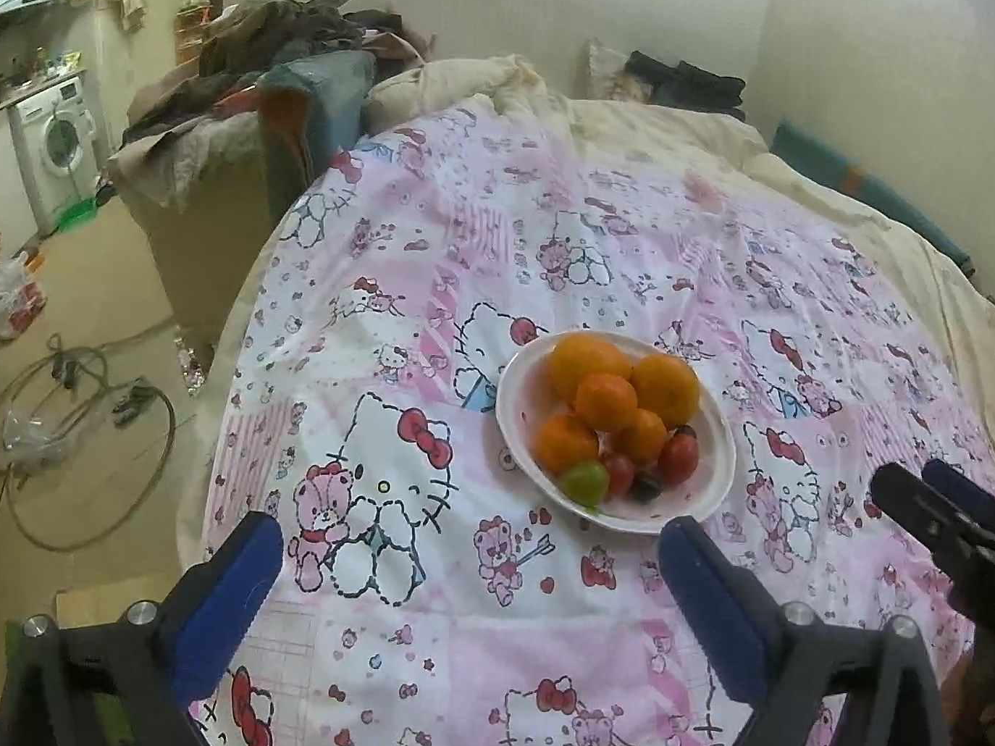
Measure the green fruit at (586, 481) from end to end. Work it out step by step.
Physical size ≈ 3.0 cm
Edge pixels: (574, 500), (599, 462)
Size in the image = √((599 − 574)² + (500 − 462)²) = 45 px
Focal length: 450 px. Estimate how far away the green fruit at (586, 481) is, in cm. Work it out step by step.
Distance from the camera = focal length × physical size / size in the image = 450 × 3.0 / 45 = 30.0 cm
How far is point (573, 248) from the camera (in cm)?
47.9
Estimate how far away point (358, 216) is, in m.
0.441
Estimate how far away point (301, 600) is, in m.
0.211
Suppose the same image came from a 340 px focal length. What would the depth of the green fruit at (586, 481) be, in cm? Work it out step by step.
Distance from the camera = focal length × physical size / size in the image = 340 × 3.0 / 45 = 22.7 cm
